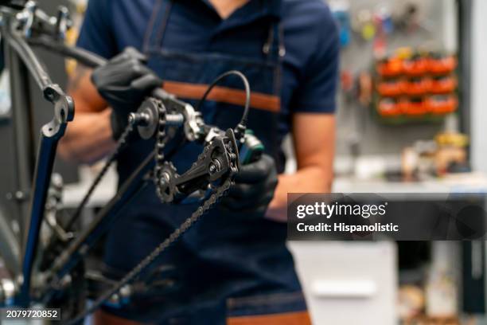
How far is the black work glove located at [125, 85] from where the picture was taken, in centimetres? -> 106.9 centimetres
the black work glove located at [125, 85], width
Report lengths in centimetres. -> 9.8 centimetres
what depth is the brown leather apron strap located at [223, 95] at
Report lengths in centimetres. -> 126.8 centimetres
